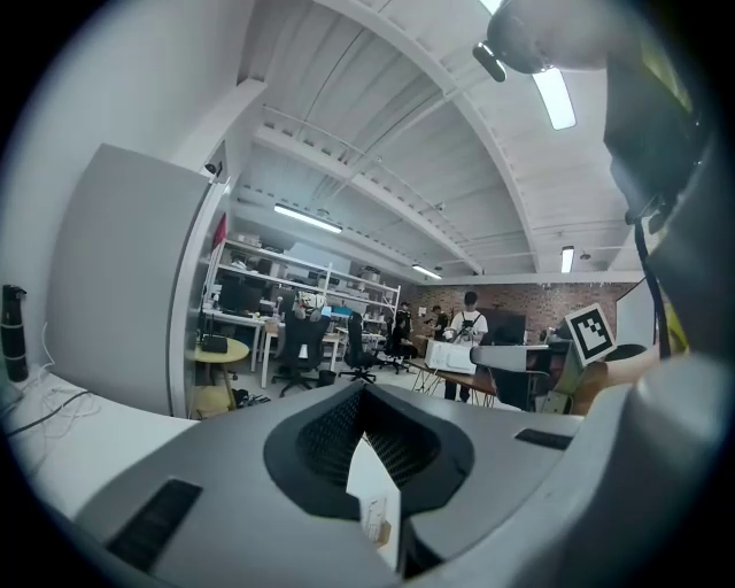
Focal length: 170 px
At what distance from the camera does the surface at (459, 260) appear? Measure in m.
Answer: roughly 3.91m
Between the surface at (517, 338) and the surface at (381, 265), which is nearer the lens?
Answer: the surface at (517, 338)
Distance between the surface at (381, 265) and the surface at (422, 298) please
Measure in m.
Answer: roughly 2.05m
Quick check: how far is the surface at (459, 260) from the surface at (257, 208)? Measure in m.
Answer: roughly 4.73m
